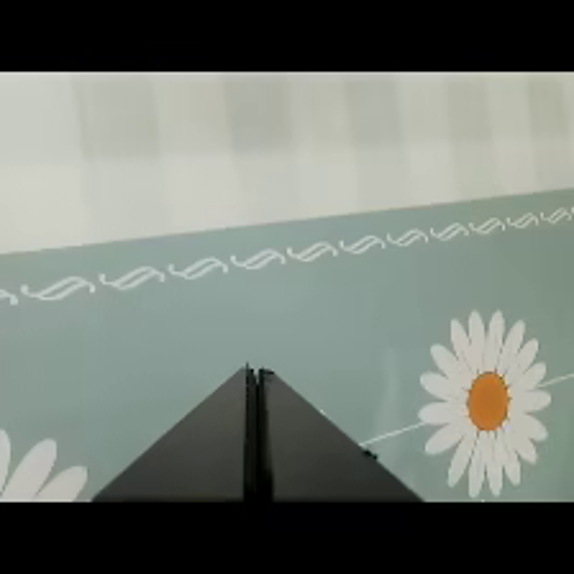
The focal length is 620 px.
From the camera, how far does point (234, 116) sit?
31.8cm

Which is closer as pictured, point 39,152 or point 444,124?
point 39,152

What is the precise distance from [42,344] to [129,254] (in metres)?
0.057

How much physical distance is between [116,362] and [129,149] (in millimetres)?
101

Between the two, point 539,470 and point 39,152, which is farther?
point 539,470

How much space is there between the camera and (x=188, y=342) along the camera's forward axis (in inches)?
11.98

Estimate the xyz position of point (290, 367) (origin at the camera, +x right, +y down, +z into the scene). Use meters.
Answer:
(0.012, 0.038, 0.330)

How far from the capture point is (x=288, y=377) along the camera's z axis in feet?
1.077

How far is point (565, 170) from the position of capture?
0.435 m

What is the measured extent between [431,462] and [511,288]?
0.420 feet

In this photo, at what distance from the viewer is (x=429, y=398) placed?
0.373 m

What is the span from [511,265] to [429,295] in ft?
0.243

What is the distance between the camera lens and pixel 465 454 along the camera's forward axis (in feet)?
1.262

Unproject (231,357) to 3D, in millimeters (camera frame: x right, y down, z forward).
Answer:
(-18, 31, 315)

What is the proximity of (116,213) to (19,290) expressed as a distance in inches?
2.21

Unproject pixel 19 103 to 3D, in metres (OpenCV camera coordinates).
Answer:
(-0.109, -0.085, 0.270)

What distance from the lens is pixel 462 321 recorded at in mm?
387

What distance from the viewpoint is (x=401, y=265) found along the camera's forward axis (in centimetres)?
36.6

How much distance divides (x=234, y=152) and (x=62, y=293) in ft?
0.368

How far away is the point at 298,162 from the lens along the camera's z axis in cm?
33.5
